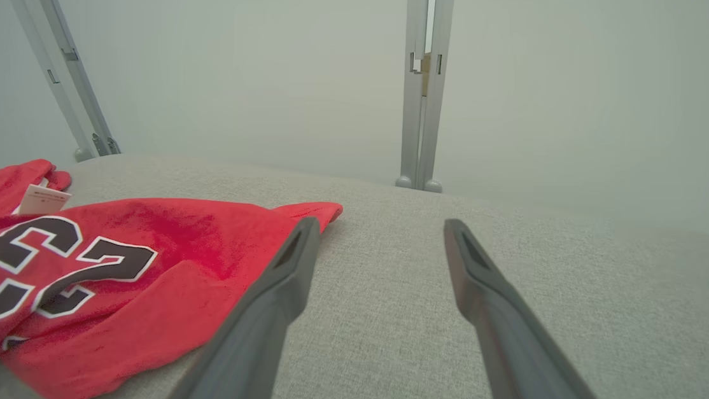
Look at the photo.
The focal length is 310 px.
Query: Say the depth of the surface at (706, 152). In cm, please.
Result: 48.6 cm
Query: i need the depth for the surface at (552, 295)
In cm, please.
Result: 24.4 cm
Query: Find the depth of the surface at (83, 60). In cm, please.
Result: 90.2 cm
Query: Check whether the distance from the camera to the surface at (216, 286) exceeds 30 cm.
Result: nope
